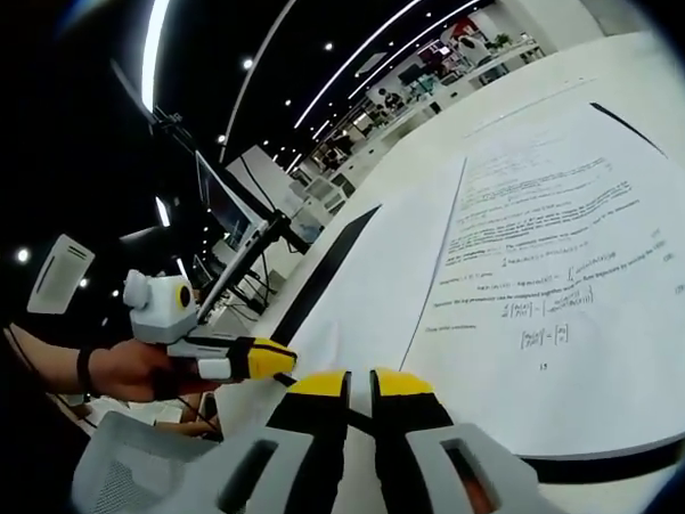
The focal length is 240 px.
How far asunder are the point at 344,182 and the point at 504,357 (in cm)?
329.6

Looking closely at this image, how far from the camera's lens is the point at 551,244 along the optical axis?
0.289 feet

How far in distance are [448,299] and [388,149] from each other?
2.669 m

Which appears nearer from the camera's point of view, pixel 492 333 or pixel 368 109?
pixel 492 333

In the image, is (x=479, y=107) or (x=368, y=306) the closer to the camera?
(x=368, y=306)

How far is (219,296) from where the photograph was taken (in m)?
0.461

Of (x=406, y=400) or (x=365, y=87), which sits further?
(x=365, y=87)

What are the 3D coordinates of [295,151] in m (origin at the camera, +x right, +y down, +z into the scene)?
(-1.126, -2.518, 5.273)

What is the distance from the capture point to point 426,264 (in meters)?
0.170

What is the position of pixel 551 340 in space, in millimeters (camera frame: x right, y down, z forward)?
(79, 31, 61)

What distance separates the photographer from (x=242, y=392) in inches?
11.40

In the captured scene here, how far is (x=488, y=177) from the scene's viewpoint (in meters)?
0.184

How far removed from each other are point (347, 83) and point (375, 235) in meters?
6.260

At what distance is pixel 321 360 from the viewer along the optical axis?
0.186 meters

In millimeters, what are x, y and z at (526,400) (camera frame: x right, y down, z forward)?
(63, 50, 54)

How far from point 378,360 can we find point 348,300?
10.5cm

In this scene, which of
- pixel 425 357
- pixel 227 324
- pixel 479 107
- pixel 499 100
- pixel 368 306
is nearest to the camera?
pixel 425 357

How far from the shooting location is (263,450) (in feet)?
0.169

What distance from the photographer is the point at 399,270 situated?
0.198 m

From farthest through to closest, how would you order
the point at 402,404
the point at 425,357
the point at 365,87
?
the point at 365,87 > the point at 425,357 > the point at 402,404

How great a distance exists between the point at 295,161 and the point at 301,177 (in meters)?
0.437

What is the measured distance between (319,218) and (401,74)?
4.025 m

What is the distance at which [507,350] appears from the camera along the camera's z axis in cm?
7.6
